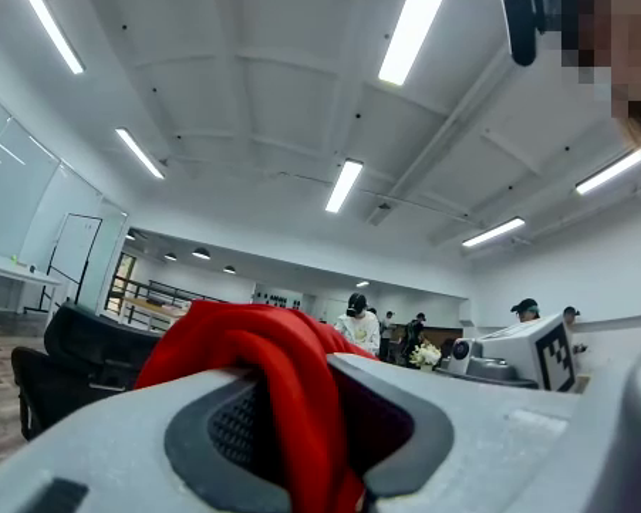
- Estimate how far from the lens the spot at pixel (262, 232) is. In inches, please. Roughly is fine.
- 172 in
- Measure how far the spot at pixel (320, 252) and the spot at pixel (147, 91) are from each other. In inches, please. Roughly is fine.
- 167 in
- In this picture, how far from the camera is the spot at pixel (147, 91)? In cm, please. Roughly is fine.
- 212 cm
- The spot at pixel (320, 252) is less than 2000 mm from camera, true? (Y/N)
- N
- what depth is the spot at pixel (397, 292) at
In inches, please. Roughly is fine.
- 216 in
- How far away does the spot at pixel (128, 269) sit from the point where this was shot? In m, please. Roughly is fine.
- 4.87 m
